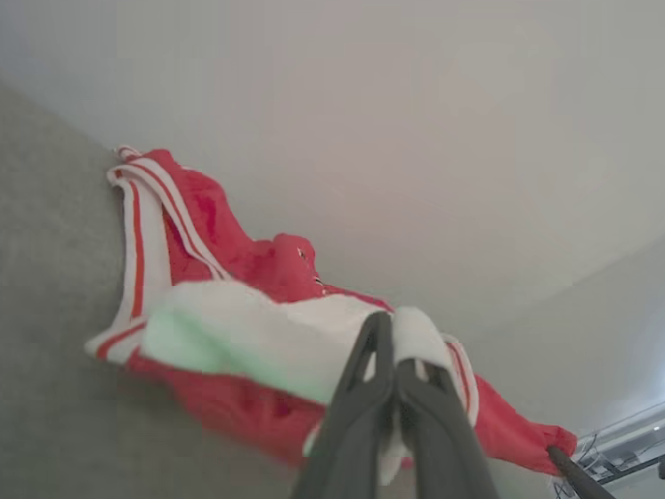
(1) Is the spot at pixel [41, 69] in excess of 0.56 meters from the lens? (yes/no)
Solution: No.
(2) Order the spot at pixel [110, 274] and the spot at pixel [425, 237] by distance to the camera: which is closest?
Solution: The spot at pixel [110, 274].
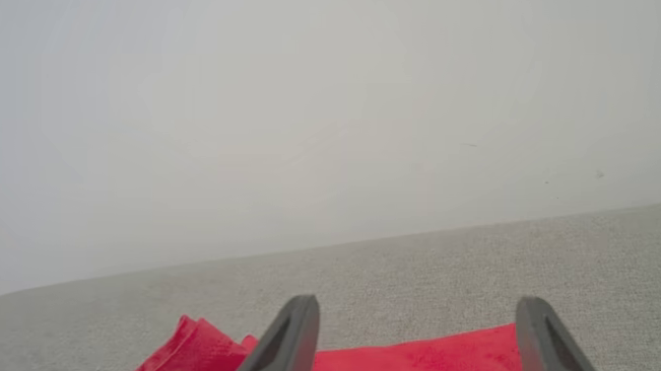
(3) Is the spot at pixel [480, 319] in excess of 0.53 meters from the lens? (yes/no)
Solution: No.
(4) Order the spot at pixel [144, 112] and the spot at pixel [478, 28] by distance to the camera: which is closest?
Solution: The spot at pixel [478, 28].
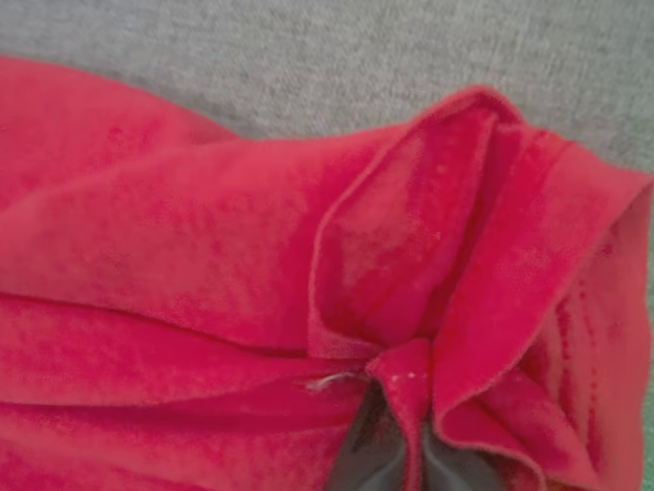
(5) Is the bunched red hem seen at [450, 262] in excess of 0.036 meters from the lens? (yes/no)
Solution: Yes.
